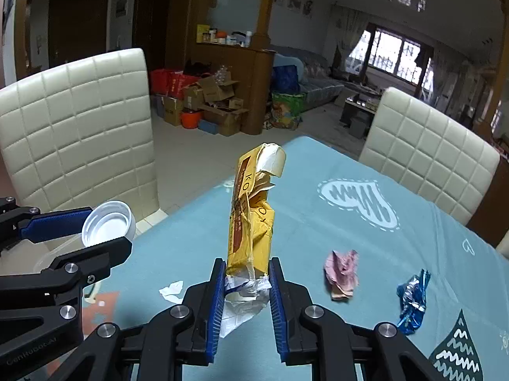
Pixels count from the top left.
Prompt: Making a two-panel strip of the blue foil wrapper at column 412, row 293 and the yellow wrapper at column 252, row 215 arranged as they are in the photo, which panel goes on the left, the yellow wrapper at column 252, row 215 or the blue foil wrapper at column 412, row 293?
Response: The yellow wrapper.

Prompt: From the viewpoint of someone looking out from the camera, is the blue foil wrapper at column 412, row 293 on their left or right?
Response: Right.

